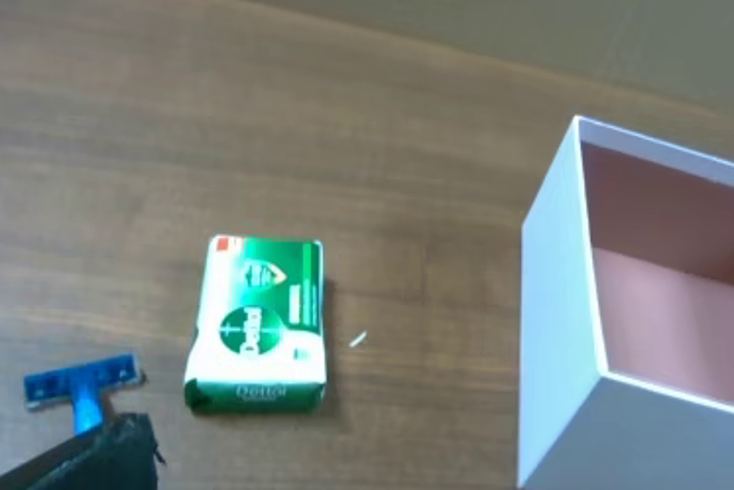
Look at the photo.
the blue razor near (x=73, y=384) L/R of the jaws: left
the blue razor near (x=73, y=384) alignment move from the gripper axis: 0.16 m to the left, then 0.10 m down
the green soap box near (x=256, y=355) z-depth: 0.27 m
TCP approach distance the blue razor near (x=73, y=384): 0.13 m
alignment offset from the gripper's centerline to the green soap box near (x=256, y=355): 0.09 m to the left, then 0.10 m down
